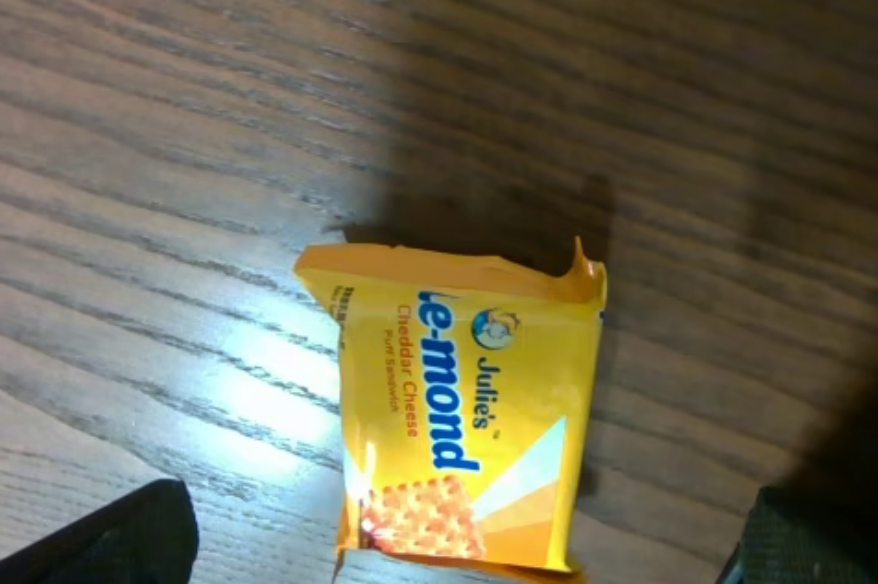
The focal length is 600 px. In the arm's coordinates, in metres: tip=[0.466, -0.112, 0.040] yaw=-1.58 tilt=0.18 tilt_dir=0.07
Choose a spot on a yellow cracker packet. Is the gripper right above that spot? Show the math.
Yellow cracker packet: pixel (469, 330)
Where the gripper would land: (460, 445)
Error right in the picture ≈ 0.001 m
Error up in the picture ≈ 0.024 m
Picture right, in the arm's axes = (cos(yaw), sin(yaw)) = (cos(-1.58), sin(-1.58)) = (-0.009, -1.000)
Picture up, in the arm's axes = (-sin(yaw), cos(yaw)) = (1.000, -0.009)
Move = error right · picture right + error up · picture up = 0.001 · (-0.009, -1.000) + 0.024 · (1.000, -0.009) = (0.024, -0.001) m
Target = tip + move = (0.466, -0.112) + (0.024, -0.001) = (0.490, -0.113) m
Length of the move = √(0.024² + (-0.001)²) = 0.024 m
Lined up (within 0.02 m)? 0.024 ≥ 0.02, so no
